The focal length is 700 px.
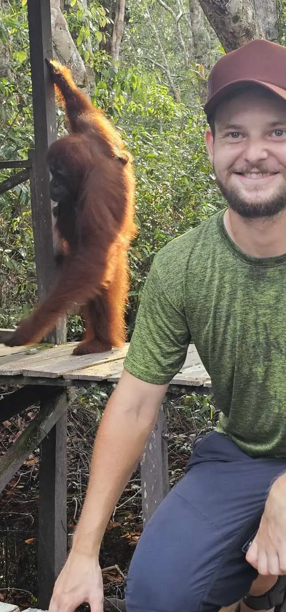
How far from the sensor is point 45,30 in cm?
362

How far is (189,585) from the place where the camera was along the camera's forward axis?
5.30 feet

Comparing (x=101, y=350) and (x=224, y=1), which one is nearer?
(x=224, y=1)

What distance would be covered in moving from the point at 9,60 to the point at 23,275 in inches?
84.0

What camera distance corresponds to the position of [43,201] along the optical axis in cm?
382

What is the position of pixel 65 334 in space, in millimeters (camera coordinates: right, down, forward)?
(-455, 170, 4117)

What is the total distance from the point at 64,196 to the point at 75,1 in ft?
7.78

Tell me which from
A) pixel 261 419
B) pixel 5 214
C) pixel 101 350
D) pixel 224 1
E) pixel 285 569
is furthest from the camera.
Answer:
pixel 5 214

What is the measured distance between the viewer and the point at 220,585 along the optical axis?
1657mm

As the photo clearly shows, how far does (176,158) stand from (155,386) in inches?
169

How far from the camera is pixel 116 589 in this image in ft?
13.7

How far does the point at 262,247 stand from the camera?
5.68 feet

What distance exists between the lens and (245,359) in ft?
5.71

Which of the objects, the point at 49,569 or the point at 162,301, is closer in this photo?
the point at 162,301

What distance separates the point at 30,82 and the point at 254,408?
4.81m

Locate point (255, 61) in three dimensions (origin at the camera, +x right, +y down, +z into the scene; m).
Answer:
(0.27, -0.58, 1.65)

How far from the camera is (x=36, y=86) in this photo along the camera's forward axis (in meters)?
3.70

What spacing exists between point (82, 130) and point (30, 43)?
1.79 feet

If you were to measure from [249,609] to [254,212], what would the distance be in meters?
1.03

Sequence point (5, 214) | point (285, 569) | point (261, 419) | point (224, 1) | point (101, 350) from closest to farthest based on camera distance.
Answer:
1. point (285, 569)
2. point (261, 419)
3. point (224, 1)
4. point (101, 350)
5. point (5, 214)

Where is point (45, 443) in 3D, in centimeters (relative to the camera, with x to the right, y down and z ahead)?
(-55, 77, 396)

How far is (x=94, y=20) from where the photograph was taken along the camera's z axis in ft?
21.7
